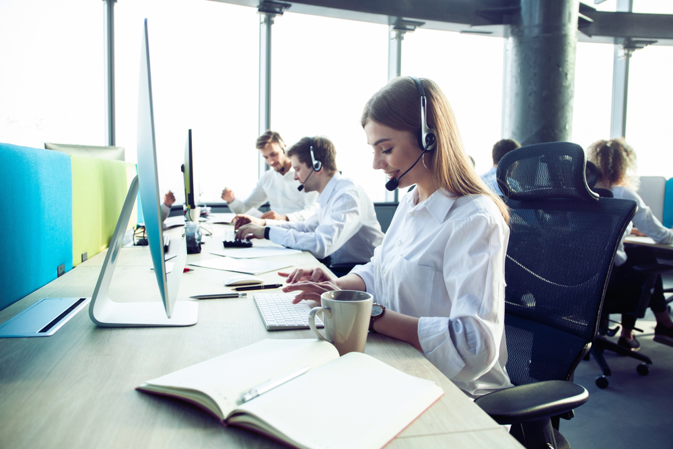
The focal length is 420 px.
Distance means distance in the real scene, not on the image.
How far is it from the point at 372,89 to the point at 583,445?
13.3ft

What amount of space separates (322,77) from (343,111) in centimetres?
43

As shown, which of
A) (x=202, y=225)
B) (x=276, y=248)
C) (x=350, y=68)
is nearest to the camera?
(x=276, y=248)

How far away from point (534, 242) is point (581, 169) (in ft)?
0.73

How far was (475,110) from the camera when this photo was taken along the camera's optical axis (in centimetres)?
508

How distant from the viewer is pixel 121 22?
155 inches

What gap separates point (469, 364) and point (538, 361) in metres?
0.36

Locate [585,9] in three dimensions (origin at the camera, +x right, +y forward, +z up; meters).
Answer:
(2.65, 4.50, 2.29)

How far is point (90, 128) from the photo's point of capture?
3.91m

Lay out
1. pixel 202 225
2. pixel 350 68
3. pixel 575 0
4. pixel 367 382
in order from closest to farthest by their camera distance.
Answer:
pixel 367 382 → pixel 202 225 → pixel 575 0 → pixel 350 68

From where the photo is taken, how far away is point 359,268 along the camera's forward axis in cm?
134

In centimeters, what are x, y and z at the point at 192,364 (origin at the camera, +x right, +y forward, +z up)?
(-23, 68, -23)

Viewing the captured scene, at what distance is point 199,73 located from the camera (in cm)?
415

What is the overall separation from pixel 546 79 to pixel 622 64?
2.01 meters

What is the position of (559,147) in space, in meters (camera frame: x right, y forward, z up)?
(0.59, 1.13, 0.21)

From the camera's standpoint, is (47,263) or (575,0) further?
(575,0)

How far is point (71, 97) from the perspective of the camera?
3.75 m

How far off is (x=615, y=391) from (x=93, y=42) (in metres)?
4.75

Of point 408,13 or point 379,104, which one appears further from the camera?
point 408,13

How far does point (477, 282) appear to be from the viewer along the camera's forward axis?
828 mm

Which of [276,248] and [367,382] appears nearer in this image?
[367,382]

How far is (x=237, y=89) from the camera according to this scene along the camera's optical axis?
4.38 m

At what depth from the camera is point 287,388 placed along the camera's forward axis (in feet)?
1.83
